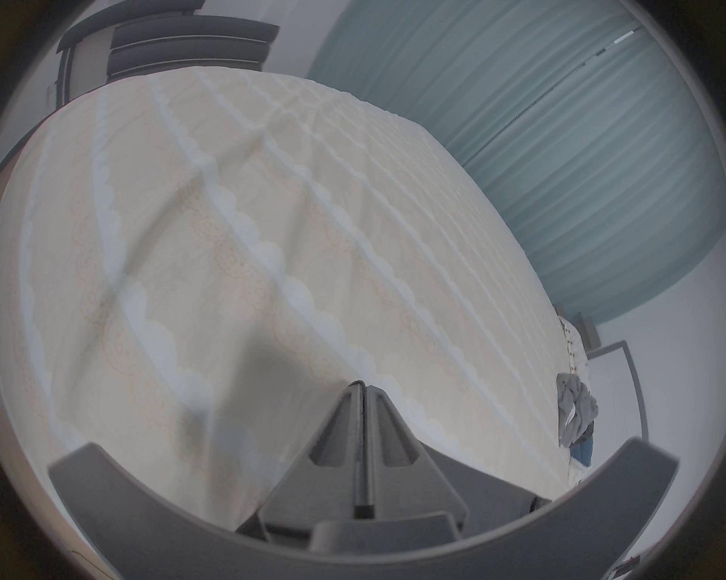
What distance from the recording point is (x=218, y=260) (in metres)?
0.10

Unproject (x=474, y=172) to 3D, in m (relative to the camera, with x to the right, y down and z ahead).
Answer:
(0.755, -0.792, 1.085)

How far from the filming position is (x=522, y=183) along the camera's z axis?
0.94 m

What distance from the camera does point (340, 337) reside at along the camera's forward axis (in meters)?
0.12

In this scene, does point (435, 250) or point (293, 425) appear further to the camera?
point (435, 250)

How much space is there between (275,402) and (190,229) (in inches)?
4.31

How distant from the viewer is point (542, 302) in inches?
25.29

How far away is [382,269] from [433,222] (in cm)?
15.7

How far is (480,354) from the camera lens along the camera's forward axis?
7.96 inches

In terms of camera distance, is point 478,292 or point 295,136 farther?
point 478,292

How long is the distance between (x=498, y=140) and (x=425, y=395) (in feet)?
4.96

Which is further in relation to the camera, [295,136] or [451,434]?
[295,136]

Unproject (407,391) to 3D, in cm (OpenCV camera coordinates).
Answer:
(3.3, 7.4, 13.0)

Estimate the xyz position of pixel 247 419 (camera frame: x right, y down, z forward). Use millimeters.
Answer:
(-54, 61, 74)

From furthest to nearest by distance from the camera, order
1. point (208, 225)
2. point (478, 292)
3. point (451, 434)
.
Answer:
point (478, 292), point (451, 434), point (208, 225)

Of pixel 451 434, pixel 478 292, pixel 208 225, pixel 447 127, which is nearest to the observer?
pixel 208 225

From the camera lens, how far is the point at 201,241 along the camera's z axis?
93 millimetres

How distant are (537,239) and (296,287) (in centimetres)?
160.2

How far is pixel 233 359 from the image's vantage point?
0.269 ft

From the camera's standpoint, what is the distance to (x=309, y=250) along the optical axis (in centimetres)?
13.3

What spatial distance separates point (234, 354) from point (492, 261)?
459 millimetres

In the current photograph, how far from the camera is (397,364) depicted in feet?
0.44

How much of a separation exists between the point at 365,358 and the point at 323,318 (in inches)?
1.48
